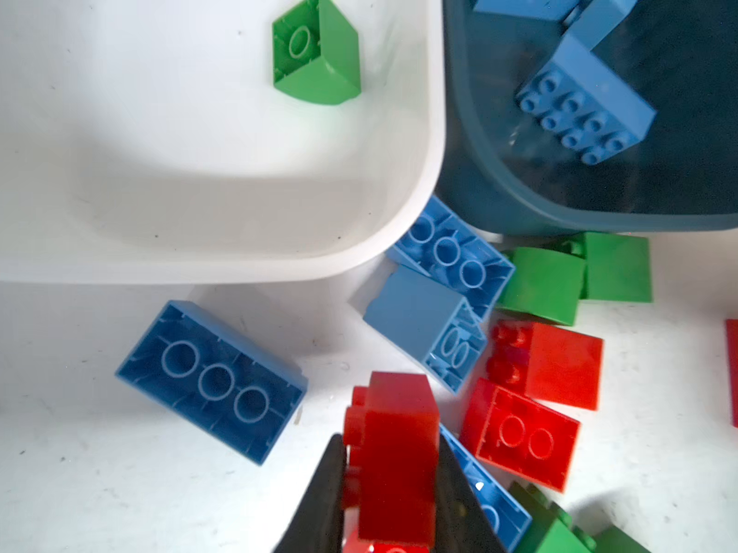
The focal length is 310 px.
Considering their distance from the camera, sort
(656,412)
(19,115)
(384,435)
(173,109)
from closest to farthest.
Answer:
(384,435) → (19,115) → (173,109) → (656,412)

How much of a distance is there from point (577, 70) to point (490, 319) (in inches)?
5.03

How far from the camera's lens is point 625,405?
0.176 m

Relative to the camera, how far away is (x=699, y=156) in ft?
0.512

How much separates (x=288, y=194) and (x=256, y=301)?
52mm

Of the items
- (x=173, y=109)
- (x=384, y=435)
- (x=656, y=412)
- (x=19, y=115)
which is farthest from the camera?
(x=656, y=412)

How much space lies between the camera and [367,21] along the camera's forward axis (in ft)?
0.552

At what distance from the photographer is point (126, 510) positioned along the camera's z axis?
13.8 centimetres

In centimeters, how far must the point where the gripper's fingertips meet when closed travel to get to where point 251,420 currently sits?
6.0

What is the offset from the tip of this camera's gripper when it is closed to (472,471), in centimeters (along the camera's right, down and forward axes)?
(4.2, 3.3, 4.4)

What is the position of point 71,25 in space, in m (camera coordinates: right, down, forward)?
(-0.134, -0.106, 0.145)

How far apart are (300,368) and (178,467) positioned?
6.3 centimetres

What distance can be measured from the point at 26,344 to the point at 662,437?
327 mm

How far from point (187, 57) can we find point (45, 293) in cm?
11.9

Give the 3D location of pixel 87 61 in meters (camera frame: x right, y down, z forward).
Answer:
(-0.129, -0.092, 0.147)

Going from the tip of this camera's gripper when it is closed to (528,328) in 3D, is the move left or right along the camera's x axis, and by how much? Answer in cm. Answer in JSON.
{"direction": "right", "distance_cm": 7.0}

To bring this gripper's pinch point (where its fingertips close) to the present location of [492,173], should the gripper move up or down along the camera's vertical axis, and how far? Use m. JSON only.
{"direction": "up", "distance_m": 0.082}

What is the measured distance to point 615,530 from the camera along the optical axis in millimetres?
164

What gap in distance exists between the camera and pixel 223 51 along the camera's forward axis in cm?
15.8

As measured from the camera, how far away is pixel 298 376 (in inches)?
5.50

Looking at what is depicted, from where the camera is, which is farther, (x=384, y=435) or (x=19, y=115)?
(x=19, y=115)

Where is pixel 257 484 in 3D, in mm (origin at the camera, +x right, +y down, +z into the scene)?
(-50, 88, 146)

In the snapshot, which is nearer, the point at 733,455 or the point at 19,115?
the point at 19,115

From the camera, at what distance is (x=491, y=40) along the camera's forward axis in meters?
0.180

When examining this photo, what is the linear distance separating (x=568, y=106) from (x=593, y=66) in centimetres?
2.0

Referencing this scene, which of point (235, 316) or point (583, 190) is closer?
point (235, 316)

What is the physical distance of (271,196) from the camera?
0.155 meters
